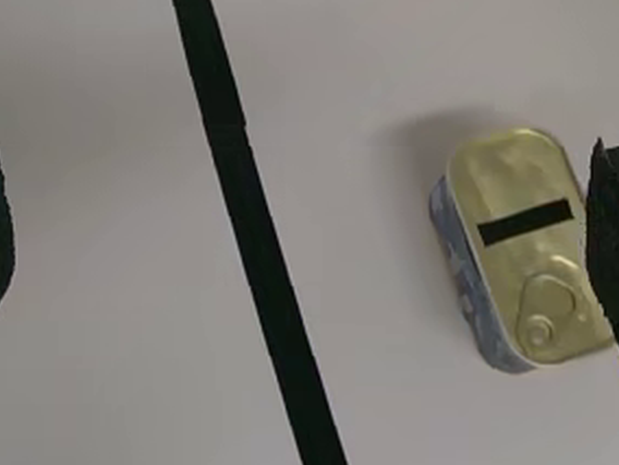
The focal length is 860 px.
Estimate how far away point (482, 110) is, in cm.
43.4
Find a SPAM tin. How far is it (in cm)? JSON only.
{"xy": [511, 243], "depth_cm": 36.1}
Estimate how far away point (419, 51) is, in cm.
44.3
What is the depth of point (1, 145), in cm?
39.0
